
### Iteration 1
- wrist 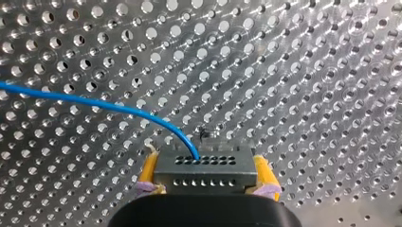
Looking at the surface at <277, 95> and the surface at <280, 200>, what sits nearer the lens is the surface at <277, 95>.
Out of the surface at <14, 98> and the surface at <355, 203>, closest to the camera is the surface at <14, 98>.
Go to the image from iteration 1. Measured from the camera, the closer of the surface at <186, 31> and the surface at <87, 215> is the surface at <186, 31>.

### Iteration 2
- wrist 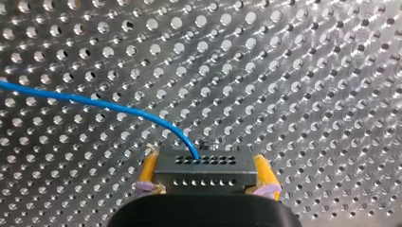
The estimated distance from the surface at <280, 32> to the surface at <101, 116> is 7.0 inches.
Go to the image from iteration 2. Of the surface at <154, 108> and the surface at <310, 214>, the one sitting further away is the surface at <310, 214>.
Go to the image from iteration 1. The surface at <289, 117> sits 10.6 inches from the camera.
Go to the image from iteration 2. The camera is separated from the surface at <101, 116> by 10.7 inches.
